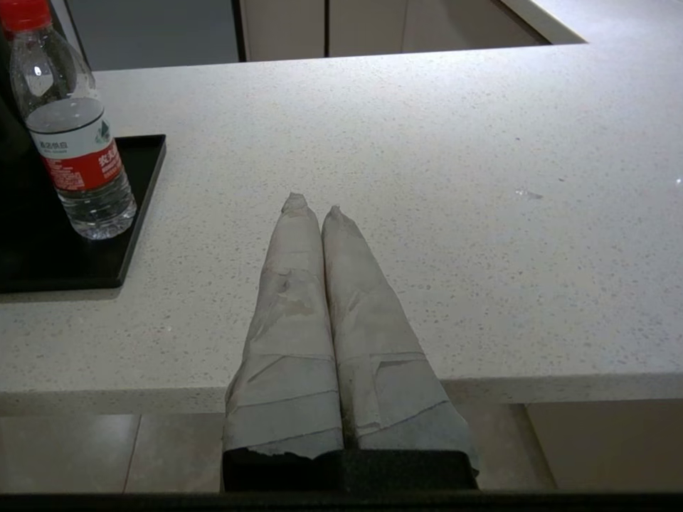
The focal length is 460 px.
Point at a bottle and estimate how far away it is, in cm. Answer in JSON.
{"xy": [61, 109], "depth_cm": 35.0}
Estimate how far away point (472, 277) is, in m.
0.376
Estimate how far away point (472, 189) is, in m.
0.459
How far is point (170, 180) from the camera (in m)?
0.493
